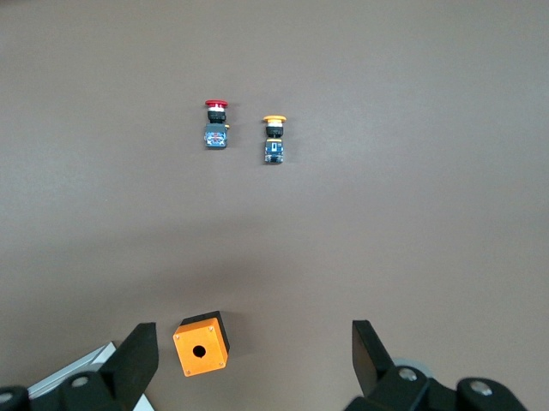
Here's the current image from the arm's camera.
In this picture, how far from the camera is the spot at (160, 64)?
[A] 567 mm
[B] 310 mm
Answer: A
Say the depth of the spot at (457, 274).
[A] 605 mm
[B] 392 mm
Answer: A
Depth estimate for the spot at (456, 305), please.
[A] 1917 mm
[B] 611 mm
[C] 1082 mm
[D] 345 mm
Answer: B
I need to know: is the spot at (371, 265) over 400 mm from the camera?
[A] No
[B] Yes
Answer: B
How far does the camera sit from the spot at (303, 362)?
[A] 623 mm
[B] 357 mm
[C] 205 mm
[D] 117 mm
Answer: A
What depth would a depth sensor at the camera report for the spot at (147, 78)?
[A] 569 mm
[B] 267 mm
Answer: A
Guess how far the spot at (31, 389) is from the lens.
[A] 1177 mm
[B] 607 mm
Answer: B
